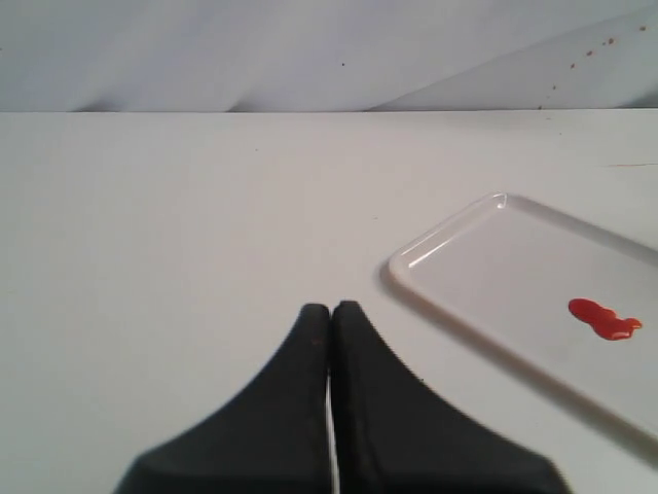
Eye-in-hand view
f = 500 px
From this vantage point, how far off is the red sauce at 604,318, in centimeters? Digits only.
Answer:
37.2
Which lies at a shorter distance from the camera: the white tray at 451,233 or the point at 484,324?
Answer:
point at 484,324
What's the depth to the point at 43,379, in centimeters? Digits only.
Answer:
33.1
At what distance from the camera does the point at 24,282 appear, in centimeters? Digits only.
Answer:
41.1
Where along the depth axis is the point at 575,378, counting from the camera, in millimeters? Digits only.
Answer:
325
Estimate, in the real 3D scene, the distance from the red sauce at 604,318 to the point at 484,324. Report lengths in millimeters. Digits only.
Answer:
88
